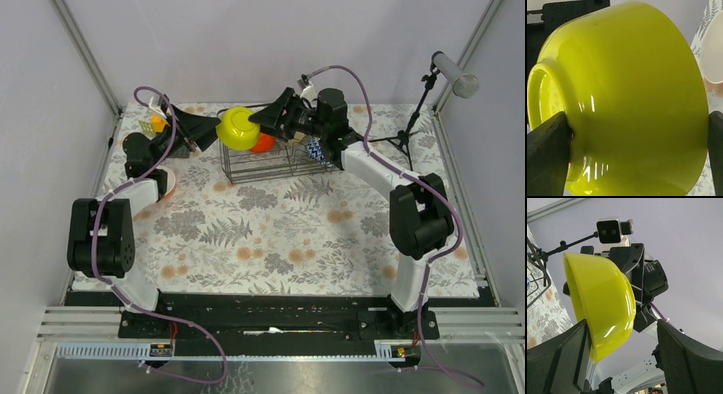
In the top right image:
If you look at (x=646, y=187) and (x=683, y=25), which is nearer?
(x=646, y=187)

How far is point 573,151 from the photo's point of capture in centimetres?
14.1

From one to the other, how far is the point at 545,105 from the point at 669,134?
0.068m

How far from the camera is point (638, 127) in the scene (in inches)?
5.12

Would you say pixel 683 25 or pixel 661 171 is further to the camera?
pixel 683 25

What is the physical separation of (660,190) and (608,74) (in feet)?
0.174

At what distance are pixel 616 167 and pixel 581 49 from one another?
0.050m

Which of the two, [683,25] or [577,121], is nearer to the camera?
[577,121]

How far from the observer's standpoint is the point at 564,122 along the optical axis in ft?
0.436

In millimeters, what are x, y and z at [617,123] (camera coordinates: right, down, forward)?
(-3, 10, 130)

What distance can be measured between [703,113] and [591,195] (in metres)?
0.059

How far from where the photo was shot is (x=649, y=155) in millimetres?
133

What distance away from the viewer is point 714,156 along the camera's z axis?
0.131 m

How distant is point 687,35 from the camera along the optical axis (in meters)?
0.742

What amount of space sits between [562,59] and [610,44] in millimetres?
23

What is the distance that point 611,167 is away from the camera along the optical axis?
0.442 ft

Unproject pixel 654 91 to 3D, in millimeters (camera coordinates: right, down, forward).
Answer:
(12, -3, 131)

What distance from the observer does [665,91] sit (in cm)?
13.2

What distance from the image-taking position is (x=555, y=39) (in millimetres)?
155

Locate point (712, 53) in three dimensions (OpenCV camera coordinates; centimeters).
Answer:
(14.3, -7.3, 53.1)

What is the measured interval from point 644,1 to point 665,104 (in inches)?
23.23
